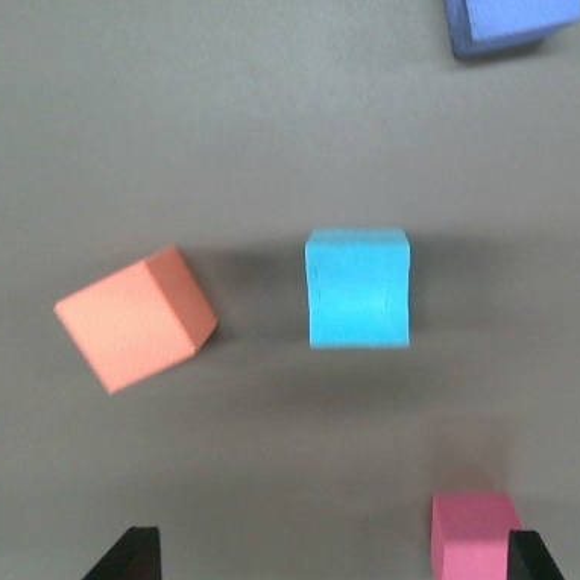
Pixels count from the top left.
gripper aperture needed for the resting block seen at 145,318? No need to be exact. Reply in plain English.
The resting block seen at 145,318 is approximately 8 cm in width.
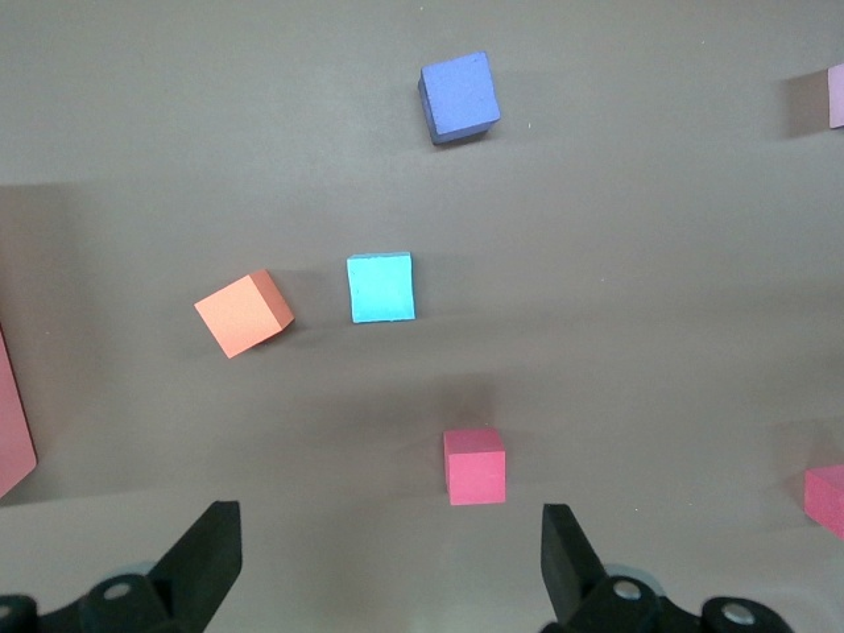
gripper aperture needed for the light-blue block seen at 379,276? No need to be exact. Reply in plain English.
The light-blue block seen at 379,276 is approximately 6 cm in width.
